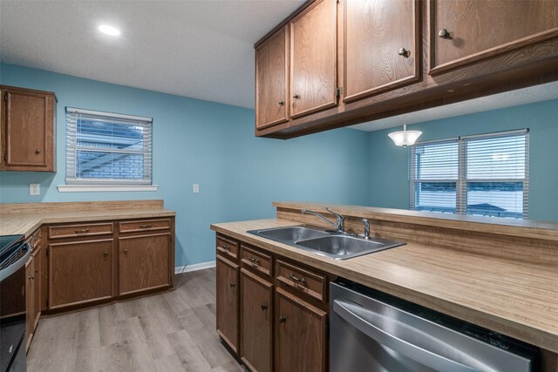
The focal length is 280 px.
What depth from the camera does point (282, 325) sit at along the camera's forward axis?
56.7 inches

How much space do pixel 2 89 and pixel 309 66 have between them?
111 inches

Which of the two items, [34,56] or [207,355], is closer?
[207,355]

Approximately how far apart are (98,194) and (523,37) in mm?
3766

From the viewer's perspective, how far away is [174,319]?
2.51m

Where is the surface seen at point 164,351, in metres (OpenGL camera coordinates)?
(-0.85, -1.23, -2.04)

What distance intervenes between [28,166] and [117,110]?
3.58 ft

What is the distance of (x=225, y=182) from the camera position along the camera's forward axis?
13.5 feet

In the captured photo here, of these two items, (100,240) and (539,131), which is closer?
(100,240)

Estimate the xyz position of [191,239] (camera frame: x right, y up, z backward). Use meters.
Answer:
(-1.22, -0.74, -3.83)

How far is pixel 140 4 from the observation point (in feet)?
6.07

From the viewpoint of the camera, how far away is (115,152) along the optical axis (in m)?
3.37

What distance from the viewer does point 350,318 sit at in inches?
40.8

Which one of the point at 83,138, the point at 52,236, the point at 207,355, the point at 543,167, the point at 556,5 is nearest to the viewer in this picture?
the point at 556,5

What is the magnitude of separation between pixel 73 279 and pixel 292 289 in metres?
2.38

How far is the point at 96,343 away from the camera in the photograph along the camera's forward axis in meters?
2.12

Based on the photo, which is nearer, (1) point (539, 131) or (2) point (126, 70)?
(2) point (126, 70)

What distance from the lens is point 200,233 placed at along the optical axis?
3908mm

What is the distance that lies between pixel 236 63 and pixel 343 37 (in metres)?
1.46

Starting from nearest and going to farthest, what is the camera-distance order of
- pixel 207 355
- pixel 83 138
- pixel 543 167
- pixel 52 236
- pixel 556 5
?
pixel 556 5, pixel 207 355, pixel 52 236, pixel 83 138, pixel 543 167

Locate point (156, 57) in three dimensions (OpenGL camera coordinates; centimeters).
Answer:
(-116, 122, -260)

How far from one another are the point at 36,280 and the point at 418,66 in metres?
3.21

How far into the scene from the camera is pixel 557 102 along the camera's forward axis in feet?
12.0
